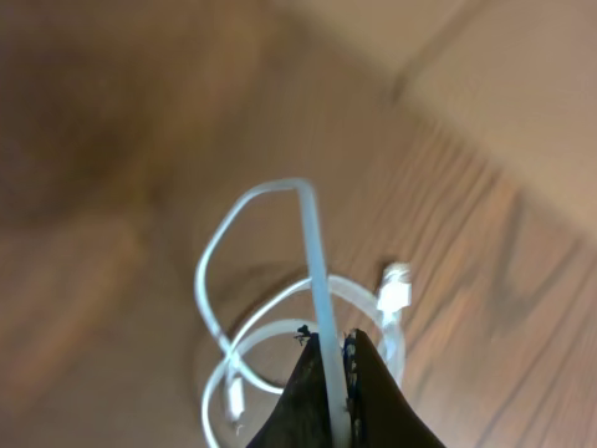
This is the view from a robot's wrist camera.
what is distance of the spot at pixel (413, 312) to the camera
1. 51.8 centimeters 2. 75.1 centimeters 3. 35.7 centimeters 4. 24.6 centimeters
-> 4
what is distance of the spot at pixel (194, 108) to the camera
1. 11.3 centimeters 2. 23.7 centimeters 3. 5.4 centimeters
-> 2
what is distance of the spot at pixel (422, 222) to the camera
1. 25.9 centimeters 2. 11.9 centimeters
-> 1
